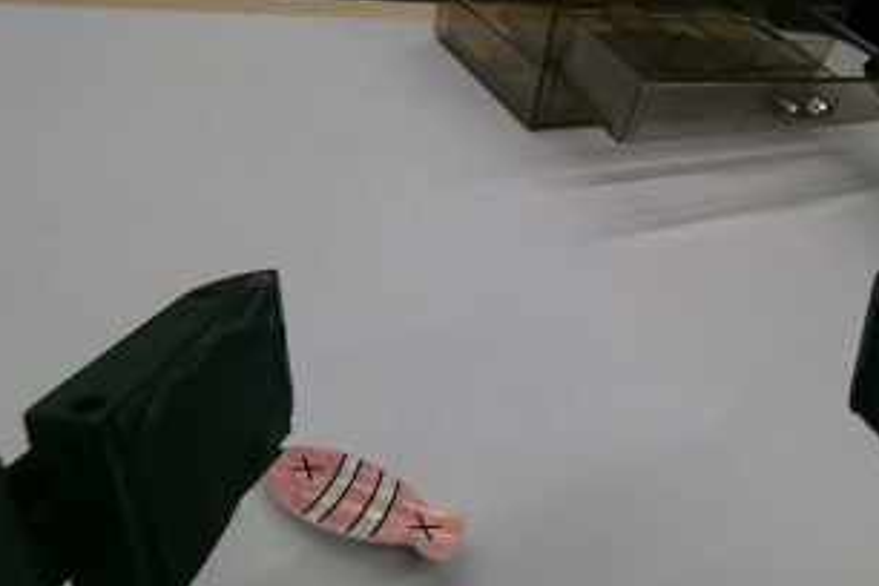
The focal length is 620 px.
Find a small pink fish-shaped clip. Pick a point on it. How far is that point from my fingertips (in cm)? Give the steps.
Where the fingertips would meet: pixel (588, 328), depth ~ 11.2 cm
Small pink fish-shaped clip: pixel (326, 486), depth ~ 15.5 cm
Ahead = object depth - fingertip depth = 15.5 - 11.2 = 4.3 cm
Right of the fingertips ~ -6.1 cm
Down from the fingertips ~ 4.2 cm
Distance = sqrt(ahead**2 + right**2 + down**2) = sqrt(4.3**2 + (-6.1)**2 + 4.2**2) = 8.6 cm
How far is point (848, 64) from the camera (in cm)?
40.6
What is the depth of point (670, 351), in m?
0.229
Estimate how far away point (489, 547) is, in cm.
15.8
